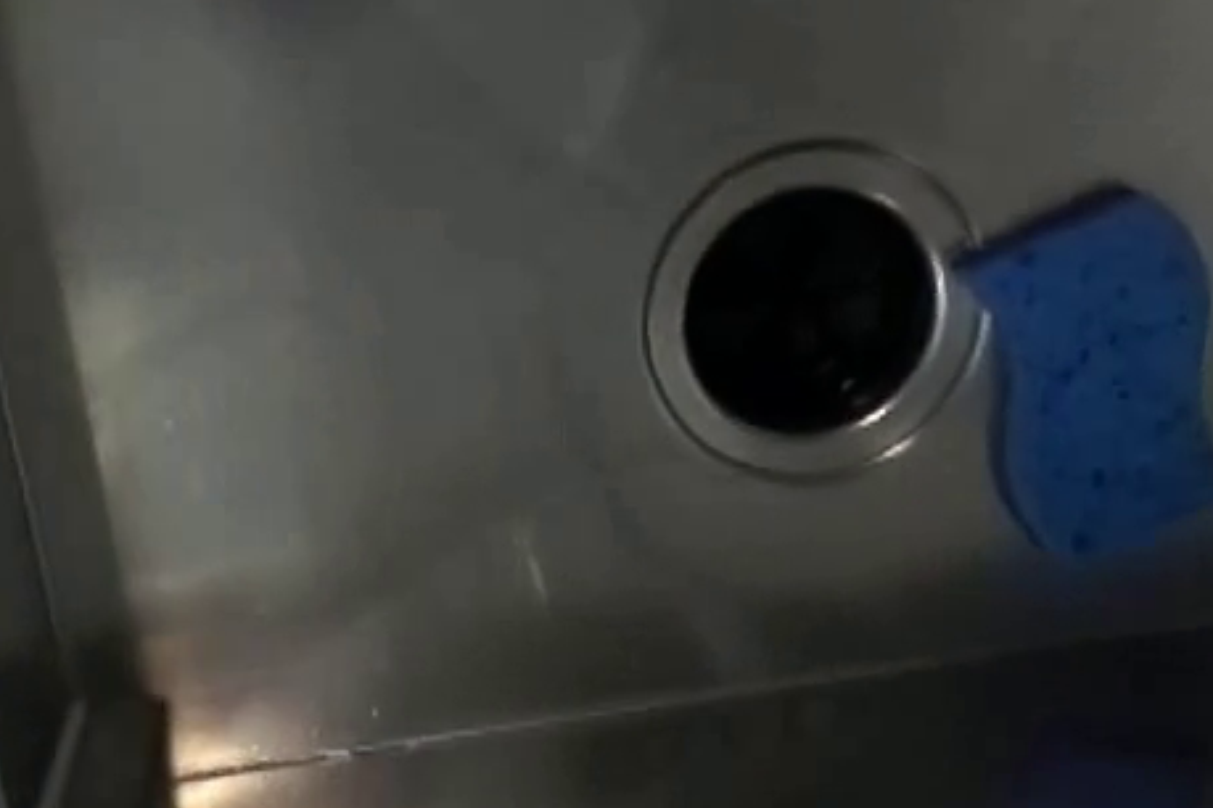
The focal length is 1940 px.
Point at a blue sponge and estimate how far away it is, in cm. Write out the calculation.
Location: (1090, 286)
Edges: (1073, 202), (1131, 546)
Apparent span = sqrt((1131 - 1073)^2 + (546 - 202)^2) = 349 px
True span: about 12.2 cm
Depth = focal length * true span / apparent span = 1940 * 12.2 / 349 = 67.8 cm
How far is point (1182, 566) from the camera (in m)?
0.699
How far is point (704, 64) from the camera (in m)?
0.635
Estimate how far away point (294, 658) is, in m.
0.709
